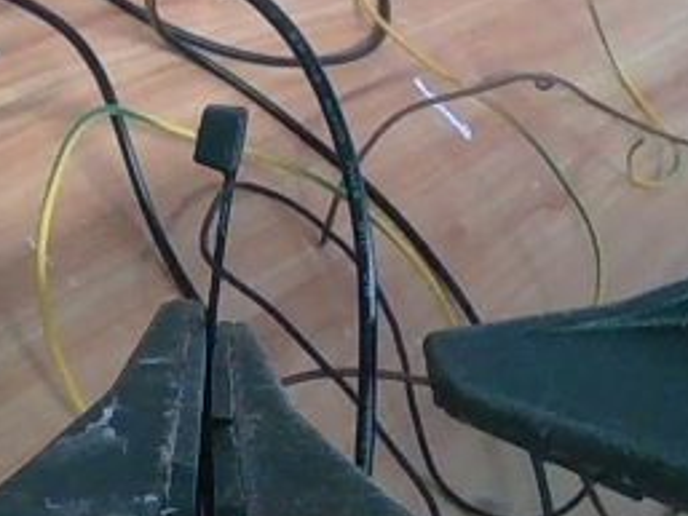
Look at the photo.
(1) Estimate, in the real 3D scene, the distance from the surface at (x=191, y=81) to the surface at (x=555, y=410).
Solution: Around 6.2 inches
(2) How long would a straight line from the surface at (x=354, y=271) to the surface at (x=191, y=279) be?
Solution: Around 2.0 inches
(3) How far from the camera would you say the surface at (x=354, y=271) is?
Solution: Around 10.5 inches
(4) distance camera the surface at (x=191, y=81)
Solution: Around 10.2 inches
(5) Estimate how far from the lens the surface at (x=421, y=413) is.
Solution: Around 10.2 inches
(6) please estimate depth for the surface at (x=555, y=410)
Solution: Around 5.2 inches
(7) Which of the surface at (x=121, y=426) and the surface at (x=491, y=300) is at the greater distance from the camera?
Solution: The surface at (x=491, y=300)
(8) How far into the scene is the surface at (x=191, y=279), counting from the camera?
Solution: Around 9.0 inches
